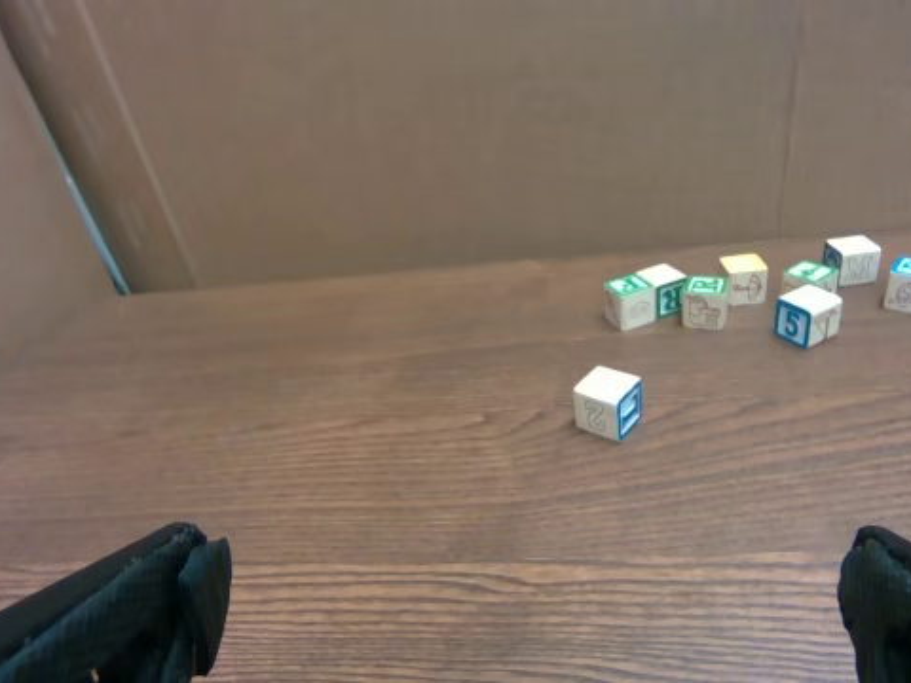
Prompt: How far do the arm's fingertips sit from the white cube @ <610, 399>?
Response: 26.5 cm

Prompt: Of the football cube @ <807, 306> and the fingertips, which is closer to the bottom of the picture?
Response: the fingertips

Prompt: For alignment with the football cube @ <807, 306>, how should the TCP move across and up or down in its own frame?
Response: right by 19.7 cm, down by 8.7 cm

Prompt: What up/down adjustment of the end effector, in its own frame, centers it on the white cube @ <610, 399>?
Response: down by 11.2 cm

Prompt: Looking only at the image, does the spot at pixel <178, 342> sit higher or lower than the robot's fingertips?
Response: higher

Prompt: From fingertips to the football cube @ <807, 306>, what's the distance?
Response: 37.8 cm

